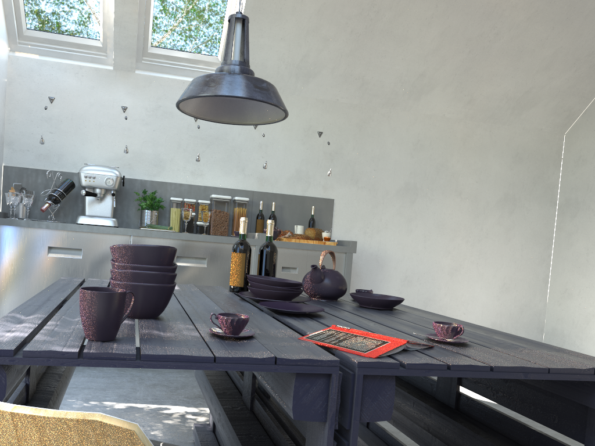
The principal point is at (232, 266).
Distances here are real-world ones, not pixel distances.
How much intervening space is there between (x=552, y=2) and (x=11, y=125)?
14.6 feet

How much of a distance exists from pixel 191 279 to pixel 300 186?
4.68 ft

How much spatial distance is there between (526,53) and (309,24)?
1.95m

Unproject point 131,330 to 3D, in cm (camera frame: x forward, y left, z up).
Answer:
(126, 26, -16)

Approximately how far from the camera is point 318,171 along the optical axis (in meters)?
4.64

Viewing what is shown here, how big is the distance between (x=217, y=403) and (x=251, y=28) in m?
3.24

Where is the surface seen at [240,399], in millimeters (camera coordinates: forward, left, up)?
(1914, -18, -501)

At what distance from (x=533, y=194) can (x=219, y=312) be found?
4.67m

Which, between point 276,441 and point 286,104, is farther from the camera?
point 286,104

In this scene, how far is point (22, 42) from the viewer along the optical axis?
13.5 ft

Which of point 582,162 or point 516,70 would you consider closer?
point 516,70

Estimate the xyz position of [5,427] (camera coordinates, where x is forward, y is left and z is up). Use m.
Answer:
(0.63, 0.29, -0.20)

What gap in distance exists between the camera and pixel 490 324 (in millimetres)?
5100

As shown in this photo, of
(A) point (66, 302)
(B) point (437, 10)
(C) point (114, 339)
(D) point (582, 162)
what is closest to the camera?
(C) point (114, 339)

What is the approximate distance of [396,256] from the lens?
4.85 meters

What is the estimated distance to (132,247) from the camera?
53.7 inches

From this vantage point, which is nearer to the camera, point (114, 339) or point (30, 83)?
point (114, 339)

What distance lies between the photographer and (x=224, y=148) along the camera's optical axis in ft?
14.6

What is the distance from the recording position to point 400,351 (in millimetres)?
1264

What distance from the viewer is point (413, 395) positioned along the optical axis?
2107mm

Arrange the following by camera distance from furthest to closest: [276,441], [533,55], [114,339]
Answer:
[533,55]
[276,441]
[114,339]

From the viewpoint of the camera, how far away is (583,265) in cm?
483

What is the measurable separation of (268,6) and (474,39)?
1.78 meters
